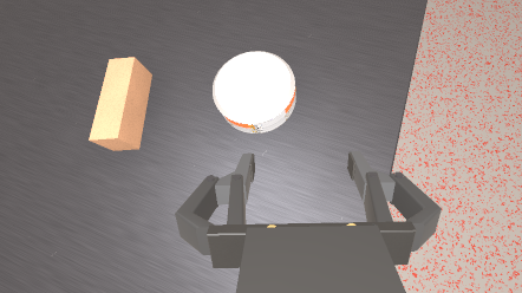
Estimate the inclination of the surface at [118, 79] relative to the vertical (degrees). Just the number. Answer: 90
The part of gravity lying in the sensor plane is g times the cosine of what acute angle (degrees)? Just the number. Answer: 70
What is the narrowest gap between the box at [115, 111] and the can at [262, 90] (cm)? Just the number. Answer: 8.7
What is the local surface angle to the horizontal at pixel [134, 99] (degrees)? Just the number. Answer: 90
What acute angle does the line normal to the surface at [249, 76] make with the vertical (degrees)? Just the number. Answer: 0
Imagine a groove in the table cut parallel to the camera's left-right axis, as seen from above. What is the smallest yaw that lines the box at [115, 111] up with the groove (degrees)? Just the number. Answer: 89
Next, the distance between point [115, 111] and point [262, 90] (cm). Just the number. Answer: 14.8
